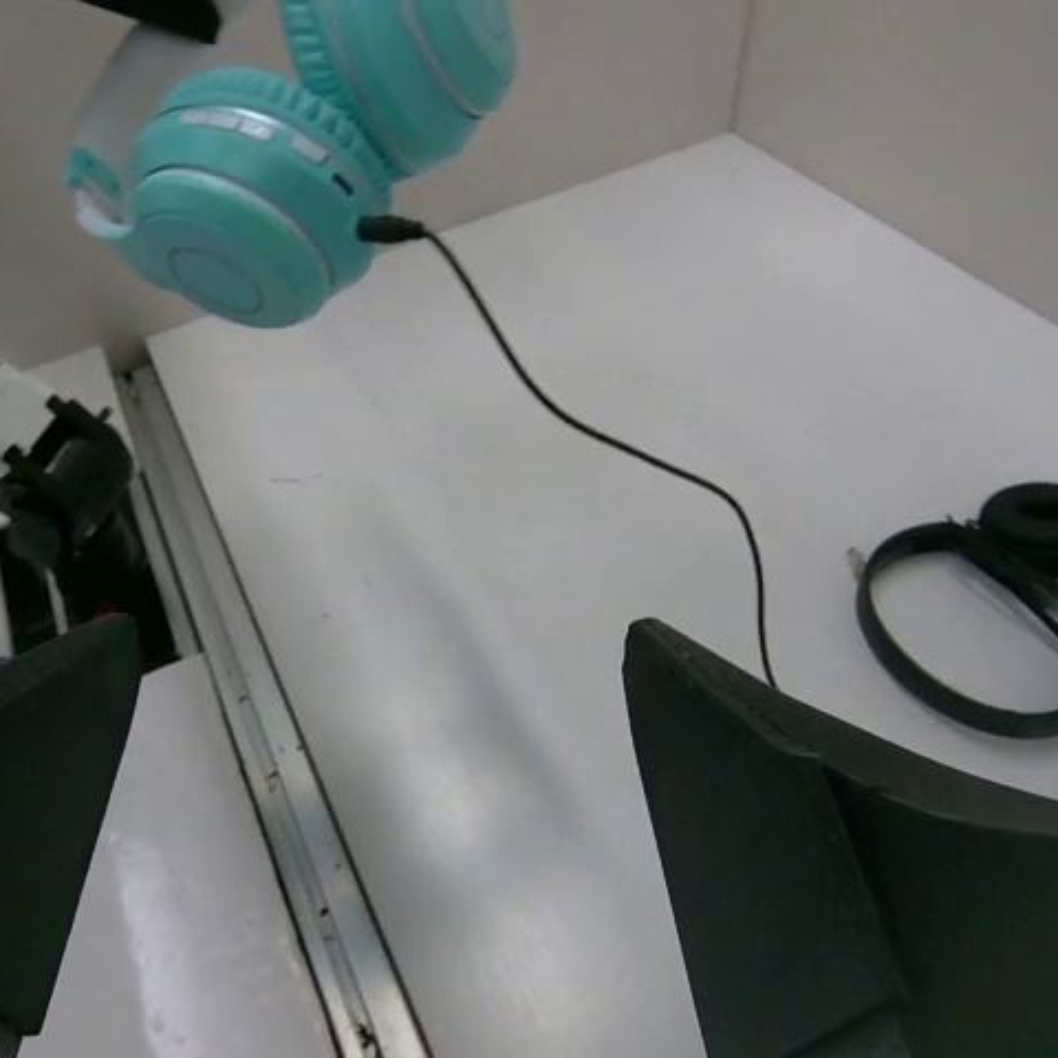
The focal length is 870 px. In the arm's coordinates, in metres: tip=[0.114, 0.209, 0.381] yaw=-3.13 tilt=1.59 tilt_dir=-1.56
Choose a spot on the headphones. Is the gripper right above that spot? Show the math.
Headphones: pixel (256, 170)
Where the gripper would land: (498, 1053)
Gap right in the image ≈ -0.040 m
Gap up in the image ≈ 0.160 m
Image right, in the arm's axes = (cos(yaw), sin(yaw)) = (cos(-3.13), sin(-3.13)) = (-1.000, -0.012)
Image up, in the arm's axes = (-sin(yaw), cos(yaw)) = (0.012, -1.000)
Move = gap right × image right + gap up × image up = -0.040 × (-1.000, -0.012) + 0.160 × (0.012, -1.000) = (0.042, -0.160) m
Goal = tip + move = (0.114, 0.209) + (0.042, -0.160) = (0.156, 0.049) m
Distance to move = √(0.042² + (-0.160)²) = 0.165 m
Lined up (within 0.02 m)? 0.165 ≥ 0.02, so no
